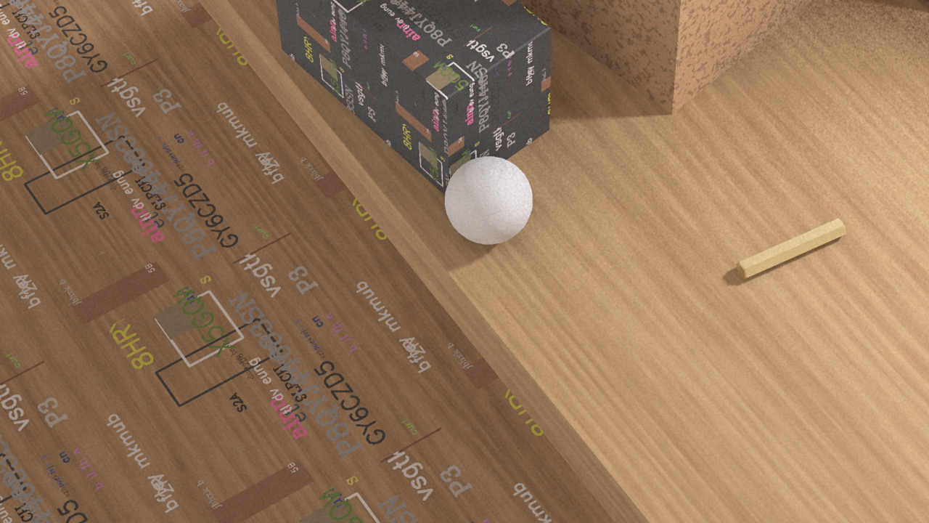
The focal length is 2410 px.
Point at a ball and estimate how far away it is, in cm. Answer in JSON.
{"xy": [488, 200], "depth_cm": 107.4}
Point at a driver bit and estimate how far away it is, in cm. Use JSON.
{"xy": [791, 248], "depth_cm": 108.9}
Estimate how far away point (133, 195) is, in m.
2.10
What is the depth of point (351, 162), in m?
1.14
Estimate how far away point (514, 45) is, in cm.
107.8
